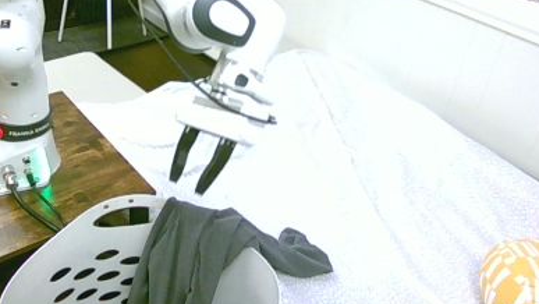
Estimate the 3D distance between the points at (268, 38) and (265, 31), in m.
0.013
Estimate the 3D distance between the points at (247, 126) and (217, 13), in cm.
19.1
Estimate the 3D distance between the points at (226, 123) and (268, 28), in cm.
18.1
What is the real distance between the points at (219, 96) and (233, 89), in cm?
4.8
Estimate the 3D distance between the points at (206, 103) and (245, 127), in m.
0.123
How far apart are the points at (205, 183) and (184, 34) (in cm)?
26.6
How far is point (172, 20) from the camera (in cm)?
100.6
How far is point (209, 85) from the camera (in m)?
0.986
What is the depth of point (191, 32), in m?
0.945
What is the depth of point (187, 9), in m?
0.934
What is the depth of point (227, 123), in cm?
90.3
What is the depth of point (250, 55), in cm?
93.6
